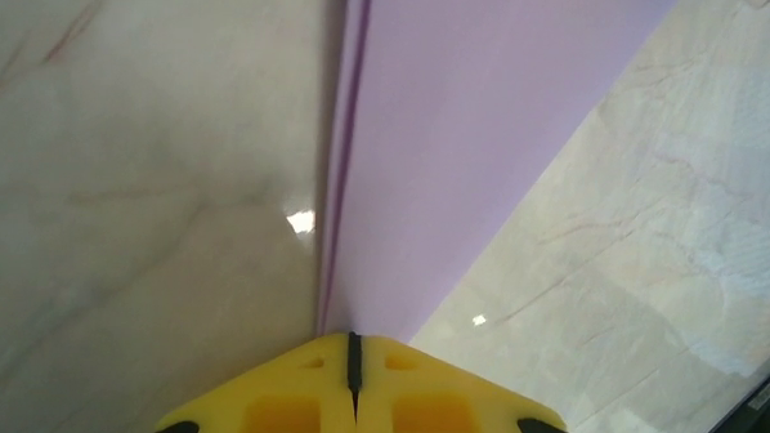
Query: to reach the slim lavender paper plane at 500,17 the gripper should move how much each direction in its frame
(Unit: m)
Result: 0.026 meters to the right, 0.058 meters up and 0.027 meters forward
